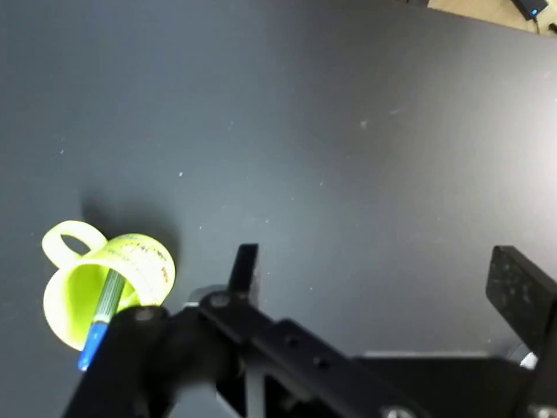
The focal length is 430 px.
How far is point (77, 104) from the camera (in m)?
0.423
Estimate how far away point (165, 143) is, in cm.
43.1
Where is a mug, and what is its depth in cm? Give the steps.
Location: (138, 263)
Endpoints: (46, 318), (143, 234)
Apparent size = sqrt((143 - 46)**2 + (318 - 234)**2) = 128 px
True size ~ 11.4 cm
Distance from the camera = focal length * true size / apparent size = 430 * 11.4 / 128 = 38.3 cm
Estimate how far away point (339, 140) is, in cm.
43.2
